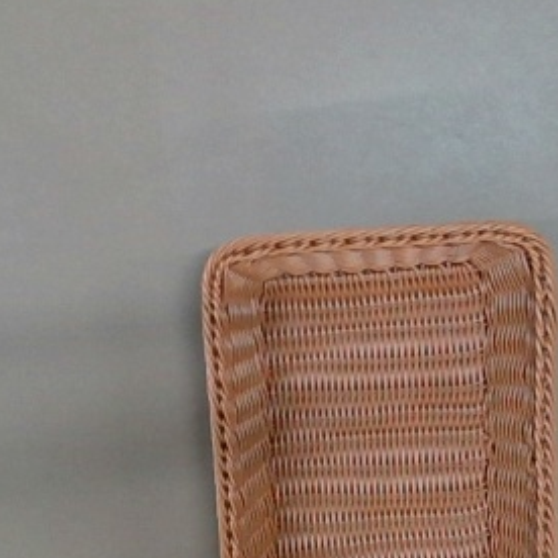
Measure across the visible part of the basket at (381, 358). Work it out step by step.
Actual span ≈ 24.4 cm
Edge pixels: (216, 468), (555, 446)
Span in pixels = sqrt((555 - 216)^2 + (468 - 446)^2) = 340 px
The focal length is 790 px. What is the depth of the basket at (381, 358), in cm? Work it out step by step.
Depth = focal length * actual span / span in pixels = 790 * 24.4 / 340 = 56.7 cm
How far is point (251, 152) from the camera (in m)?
0.59
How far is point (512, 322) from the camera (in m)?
0.57
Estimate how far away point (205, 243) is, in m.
0.61
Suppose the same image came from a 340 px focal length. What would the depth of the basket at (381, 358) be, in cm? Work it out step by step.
Depth = focal length * actual span / span in pixels = 340 * 24.4 / 340 = 24.4 cm
